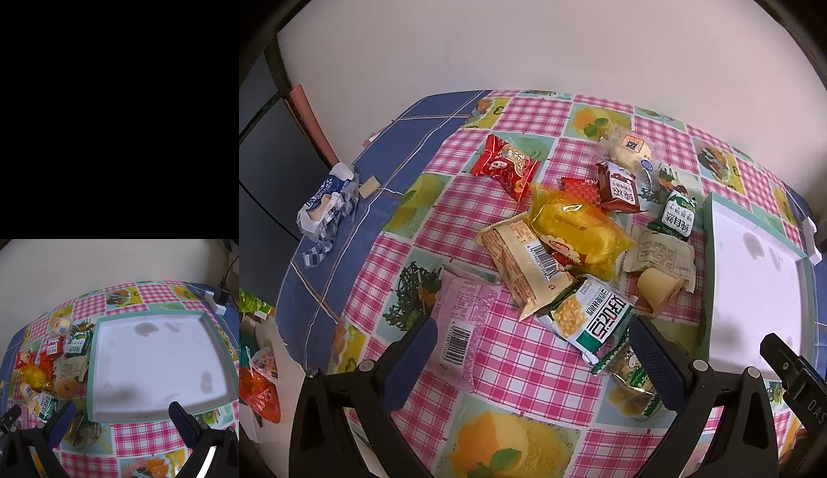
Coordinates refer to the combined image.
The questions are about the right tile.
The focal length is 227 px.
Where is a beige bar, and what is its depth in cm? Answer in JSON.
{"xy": [524, 263], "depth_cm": 19.2}
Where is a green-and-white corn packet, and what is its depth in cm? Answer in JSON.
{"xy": [589, 312], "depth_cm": 18.0}
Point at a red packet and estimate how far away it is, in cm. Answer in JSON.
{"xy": [505, 167], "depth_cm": 24.6}
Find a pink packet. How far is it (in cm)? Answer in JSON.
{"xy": [463, 315], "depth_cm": 17.7}
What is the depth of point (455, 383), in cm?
17.9
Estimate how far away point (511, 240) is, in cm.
20.1
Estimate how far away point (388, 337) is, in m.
0.198
